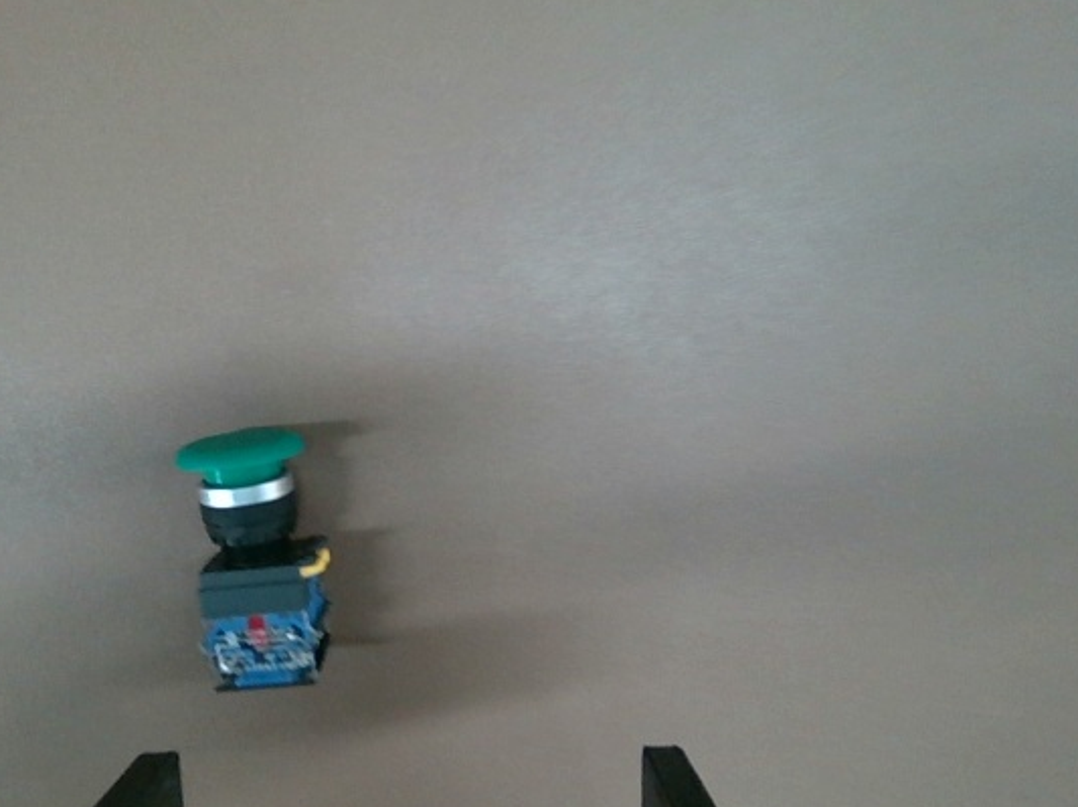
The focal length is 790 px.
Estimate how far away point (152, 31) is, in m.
0.246
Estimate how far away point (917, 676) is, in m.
0.284
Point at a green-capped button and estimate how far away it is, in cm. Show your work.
Pixel: (245, 456)
Opposite edges: (176, 458), (290, 458)
Size in pixels = 290 - 176 = 114 px
Real size: about 3.7 cm
Distance from the camera = focal length * real size / size in pixels = 790 * 3.7 / 114 = 25.6 cm
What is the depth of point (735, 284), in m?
0.259
